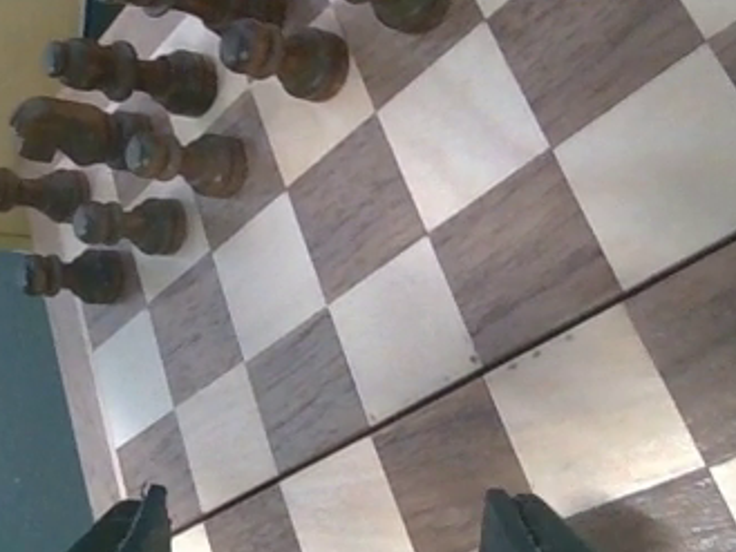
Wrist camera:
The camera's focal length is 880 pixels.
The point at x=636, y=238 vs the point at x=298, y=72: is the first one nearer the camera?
Yep
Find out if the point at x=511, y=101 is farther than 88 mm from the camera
Yep
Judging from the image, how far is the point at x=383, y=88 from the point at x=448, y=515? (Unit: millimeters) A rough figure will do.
The distance is about 86 mm.
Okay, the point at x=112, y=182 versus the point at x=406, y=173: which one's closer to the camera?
The point at x=406, y=173 is the nearer one.
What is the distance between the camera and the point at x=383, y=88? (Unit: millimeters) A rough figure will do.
The camera is 182 mm from the point at x=383, y=88.
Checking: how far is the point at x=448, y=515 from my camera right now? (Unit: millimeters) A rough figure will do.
Maybe 169 mm.
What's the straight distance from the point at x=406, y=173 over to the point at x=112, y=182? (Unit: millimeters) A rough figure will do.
109 mm
